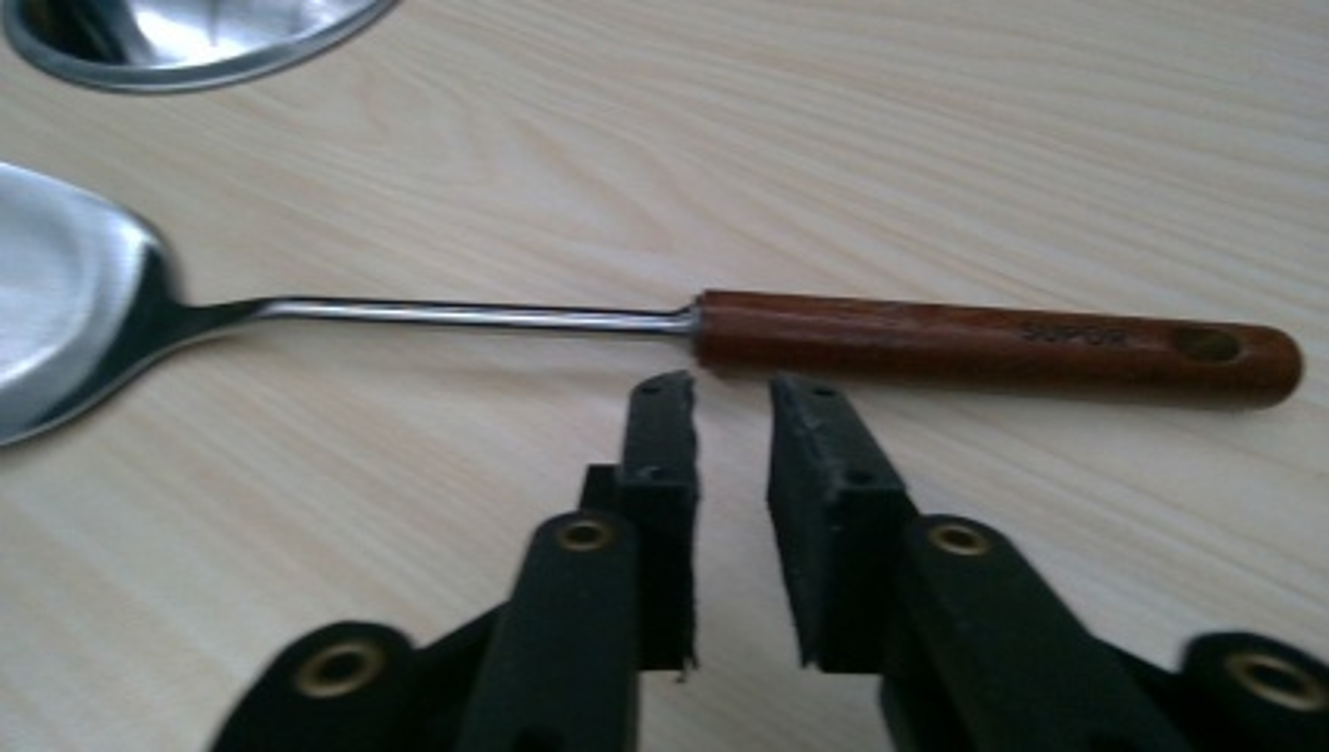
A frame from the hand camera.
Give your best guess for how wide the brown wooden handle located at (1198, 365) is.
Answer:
Approximately 0.017 meters.
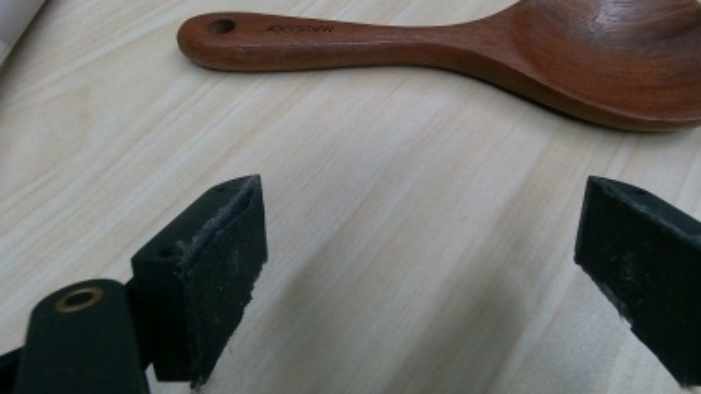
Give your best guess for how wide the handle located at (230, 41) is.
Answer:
Approximately 0.017 meters.
